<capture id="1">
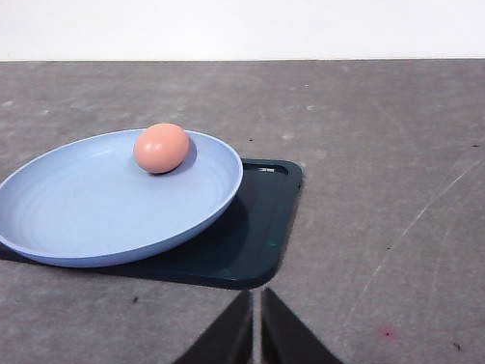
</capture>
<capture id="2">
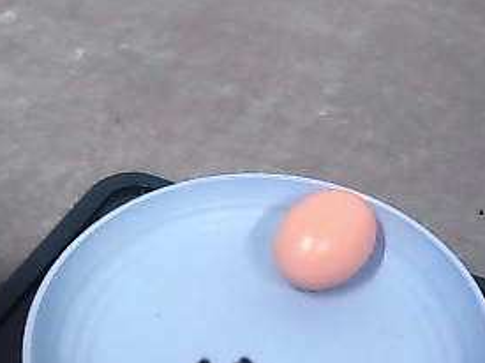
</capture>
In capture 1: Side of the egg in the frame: left.
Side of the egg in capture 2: right.
